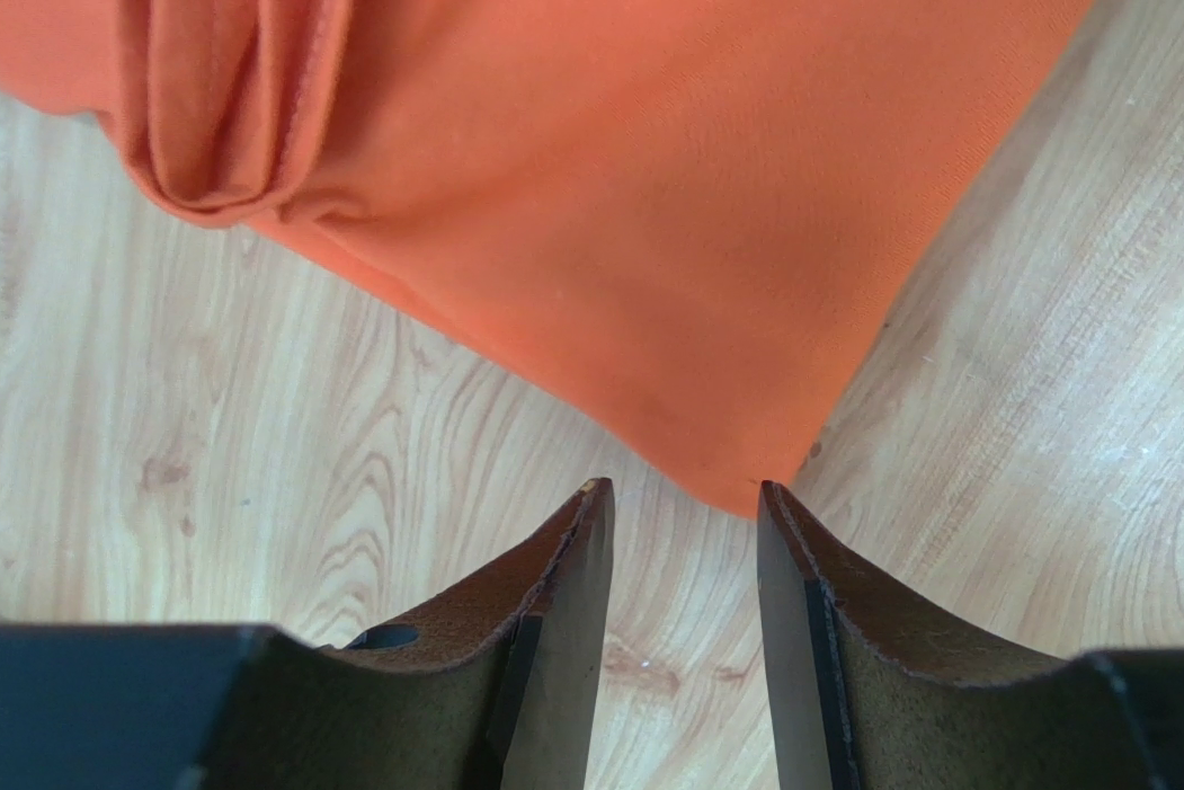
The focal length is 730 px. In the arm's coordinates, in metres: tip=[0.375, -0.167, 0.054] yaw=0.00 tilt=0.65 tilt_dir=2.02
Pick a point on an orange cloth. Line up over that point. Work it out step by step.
Orange cloth: pixel (551, 198)
Spot straight below the gripper: (732, 448)
Gap right in the image ~ -0.042 m
Gap up in the image ~ 0.059 m
Image right, in the arm's axes = (cos(yaw), sin(yaw)) = (cos(0.00), sin(0.00)) = (1.000, 0.000)
Image up, in the arm's axes = (-sin(yaw), cos(yaw)) = (0.000, 1.000)
Move = gap right * image right + gap up * image up = -0.042 * (1.000, 0.000) + 0.059 * (0.000, 1.000) = (-0.042, 0.059) m
Target = tip + move = (0.375, -0.167) + (-0.042, 0.059) = (0.333, -0.108) m
Distance to move = sqrt((-0.042)**2 + 0.059**2) = 0.072 m
Already lined up (within 0.02 m)? 0.072 >= 0.02, so no
